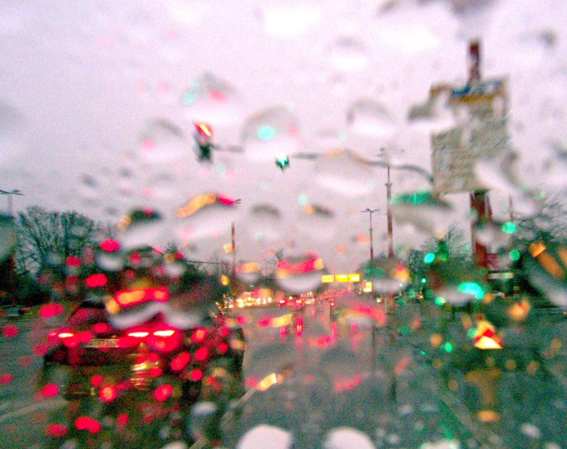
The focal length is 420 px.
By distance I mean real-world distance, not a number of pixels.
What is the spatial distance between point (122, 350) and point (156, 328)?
435 mm

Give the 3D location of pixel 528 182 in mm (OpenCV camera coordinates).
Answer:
(6275, -1088, 10349)

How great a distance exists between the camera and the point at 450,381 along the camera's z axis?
860 centimetres

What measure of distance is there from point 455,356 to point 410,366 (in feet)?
3.48

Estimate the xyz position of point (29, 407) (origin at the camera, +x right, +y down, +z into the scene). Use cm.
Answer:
(-293, 212, 512)

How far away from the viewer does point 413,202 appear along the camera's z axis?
12794 millimetres

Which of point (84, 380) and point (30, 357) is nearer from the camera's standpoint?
point (84, 380)

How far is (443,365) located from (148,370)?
21.3ft

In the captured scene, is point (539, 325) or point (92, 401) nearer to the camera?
point (92, 401)

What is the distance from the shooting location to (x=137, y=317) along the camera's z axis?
5.30 metres

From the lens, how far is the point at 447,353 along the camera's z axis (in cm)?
880

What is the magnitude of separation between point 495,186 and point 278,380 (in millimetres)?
7470

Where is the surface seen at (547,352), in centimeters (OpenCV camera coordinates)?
(662, 310, 951)

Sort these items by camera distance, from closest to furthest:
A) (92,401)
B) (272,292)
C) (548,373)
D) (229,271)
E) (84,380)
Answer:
(84,380) < (92,401) < (548,373) < (229,271) < (272,292)

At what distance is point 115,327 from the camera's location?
16.8 ft

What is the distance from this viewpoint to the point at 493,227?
10.7 meters

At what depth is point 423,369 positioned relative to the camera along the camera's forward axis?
8708 mm

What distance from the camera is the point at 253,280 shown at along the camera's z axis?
46.0m

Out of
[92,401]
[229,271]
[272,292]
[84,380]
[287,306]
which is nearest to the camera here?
[84,380]

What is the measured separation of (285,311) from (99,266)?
2739 centimetres

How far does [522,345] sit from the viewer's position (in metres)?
8.26

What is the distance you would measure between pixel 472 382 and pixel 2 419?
26.7 feet
